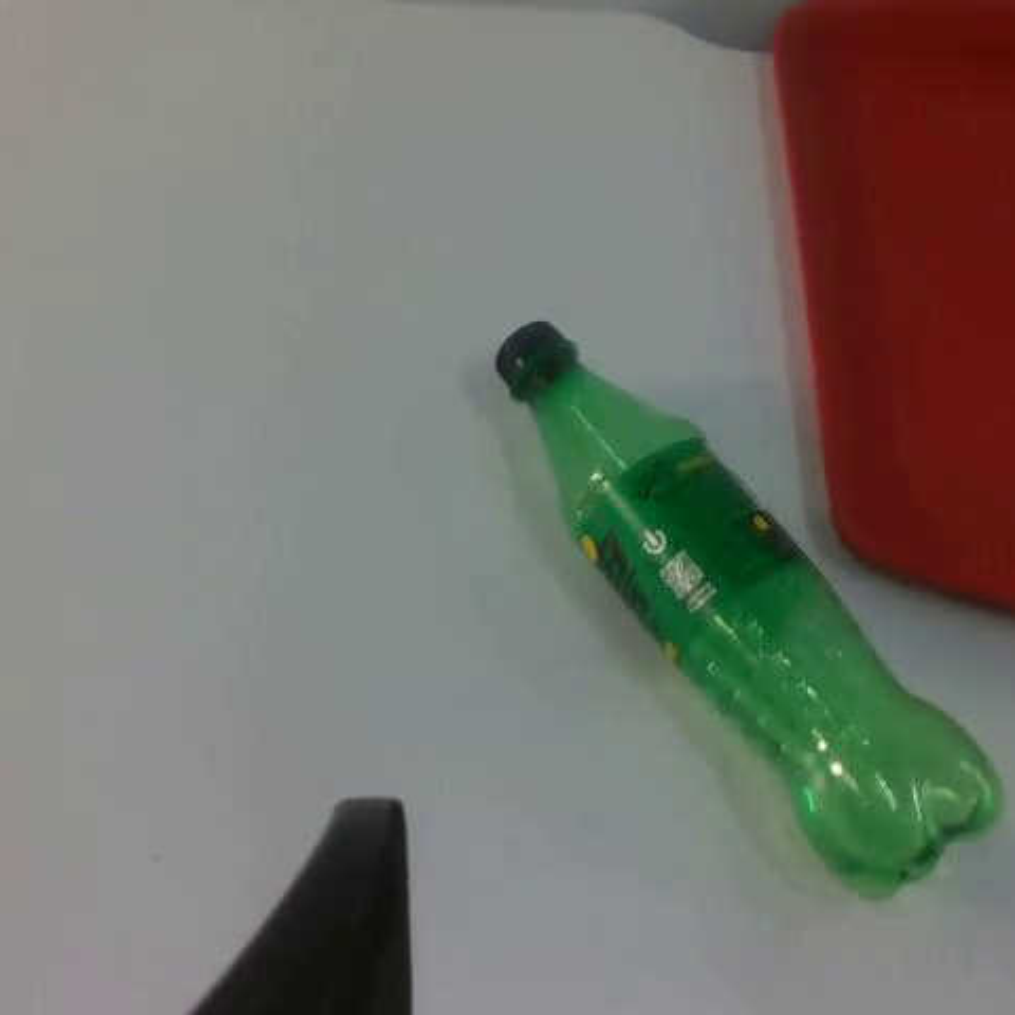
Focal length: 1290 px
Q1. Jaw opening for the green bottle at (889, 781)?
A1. I'd say 5.4 centimetres.

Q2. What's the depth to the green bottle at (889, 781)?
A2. The camera is 40.3 centimetres from the green bottle at (889, 781).

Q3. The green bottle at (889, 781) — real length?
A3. 23.7 centimetres or so.

